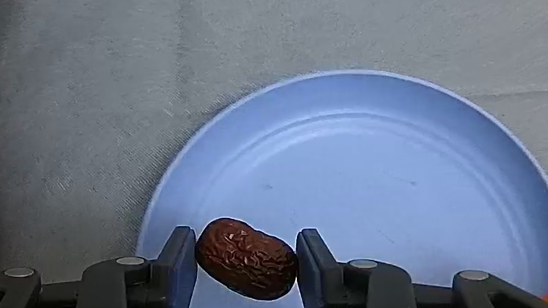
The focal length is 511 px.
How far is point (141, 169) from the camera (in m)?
0.245
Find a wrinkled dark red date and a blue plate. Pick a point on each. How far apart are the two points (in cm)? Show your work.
Wrinkled dark red date: at (247, 259), depth ≈ 14.0 cm
Blue plate: at (400, 139), depth ≈ 24.2 cm
Difference in the image plane ≈ 8.0 cm
Depth difference = 24.2 - 14.0 = 10.2 cm
Distance = √(difference in the image plane² + depth difference²) = √(8.0² + 10.2²) = 13.0 cm
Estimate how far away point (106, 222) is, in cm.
23.0
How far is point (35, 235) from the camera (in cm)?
22.7
